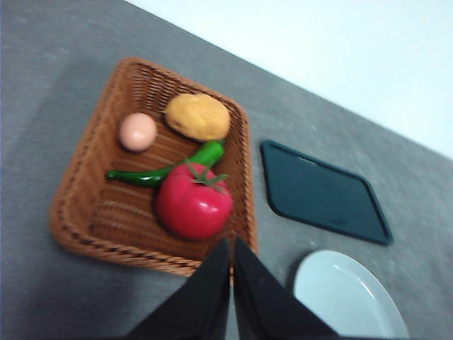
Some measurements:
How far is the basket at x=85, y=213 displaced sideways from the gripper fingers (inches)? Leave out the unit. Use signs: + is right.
-5.5
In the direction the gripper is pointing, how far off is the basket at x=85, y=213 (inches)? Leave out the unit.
6.6
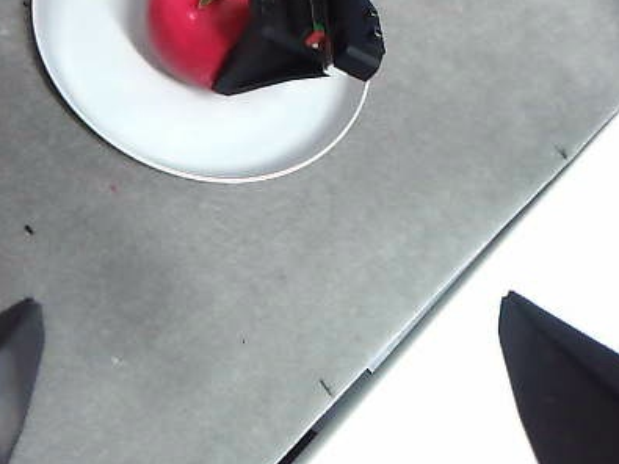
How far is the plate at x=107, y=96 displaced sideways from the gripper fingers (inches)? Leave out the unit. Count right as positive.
-3.3
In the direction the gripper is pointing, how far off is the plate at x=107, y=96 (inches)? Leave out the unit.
9.4
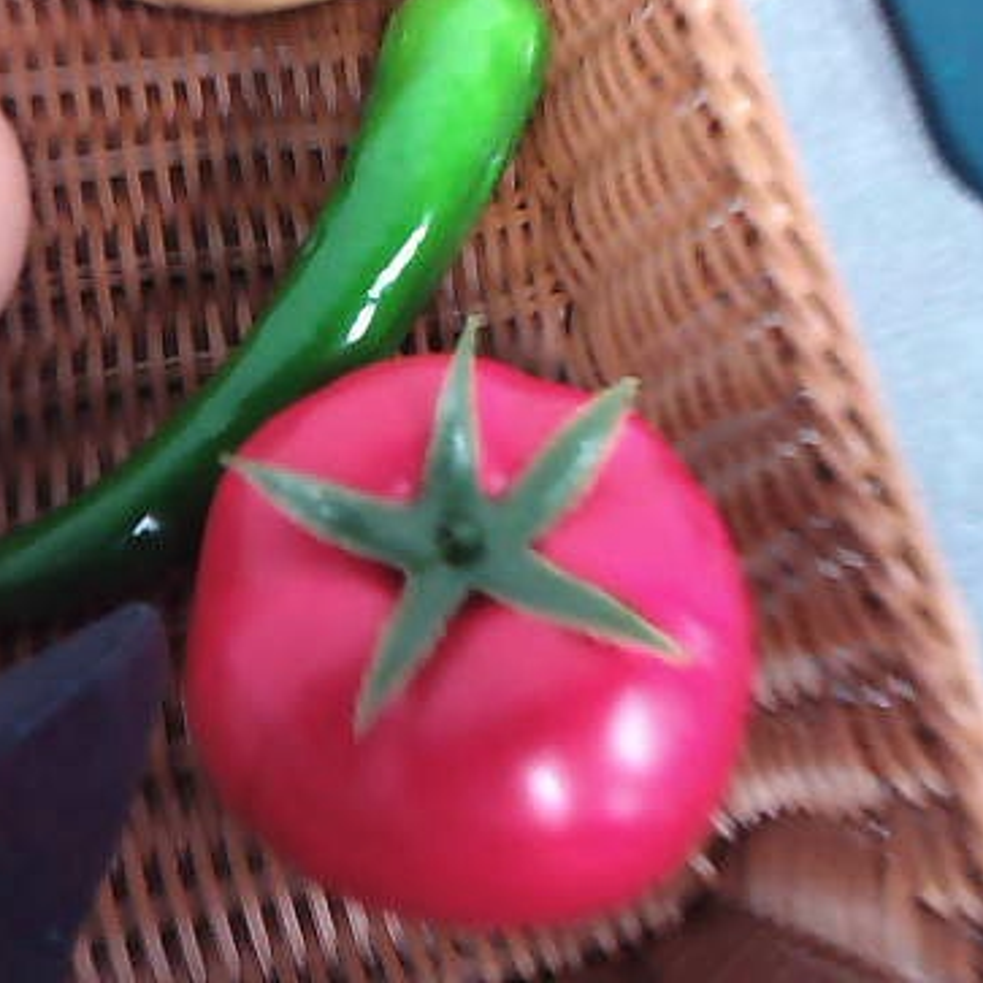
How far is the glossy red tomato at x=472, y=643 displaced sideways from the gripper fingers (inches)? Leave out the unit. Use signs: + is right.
-0.6
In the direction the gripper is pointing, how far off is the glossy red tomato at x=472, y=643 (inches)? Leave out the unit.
1.0
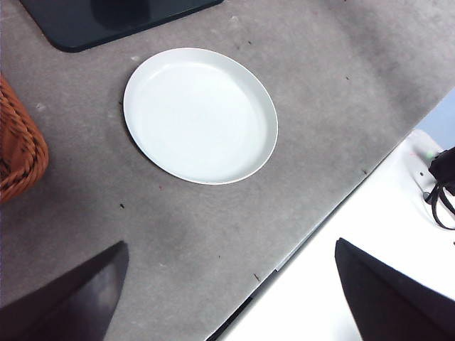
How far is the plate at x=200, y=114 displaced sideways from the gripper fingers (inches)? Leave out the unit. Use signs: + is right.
-1.6
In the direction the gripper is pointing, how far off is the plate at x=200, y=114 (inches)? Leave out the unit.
11.3
